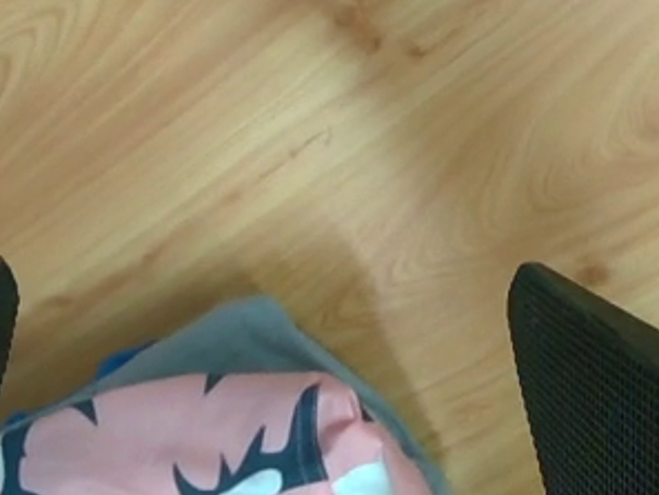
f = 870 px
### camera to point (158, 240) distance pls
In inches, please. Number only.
17

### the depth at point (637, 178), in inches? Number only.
17

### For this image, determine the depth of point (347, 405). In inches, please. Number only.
14

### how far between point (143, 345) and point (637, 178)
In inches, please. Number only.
10

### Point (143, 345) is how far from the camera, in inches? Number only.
18

